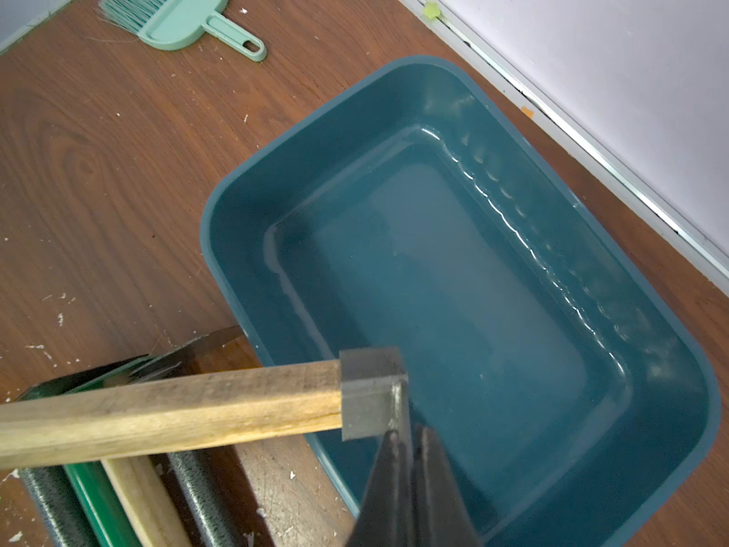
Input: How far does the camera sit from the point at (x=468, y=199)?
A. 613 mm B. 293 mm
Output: B
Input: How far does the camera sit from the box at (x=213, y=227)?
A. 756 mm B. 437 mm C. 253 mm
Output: C
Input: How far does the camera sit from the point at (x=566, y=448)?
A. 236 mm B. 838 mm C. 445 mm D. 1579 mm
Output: A
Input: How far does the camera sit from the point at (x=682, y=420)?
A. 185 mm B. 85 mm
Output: A
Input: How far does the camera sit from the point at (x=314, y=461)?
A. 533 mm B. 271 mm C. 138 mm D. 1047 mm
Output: B
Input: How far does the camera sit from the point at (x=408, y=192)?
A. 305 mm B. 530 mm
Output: A
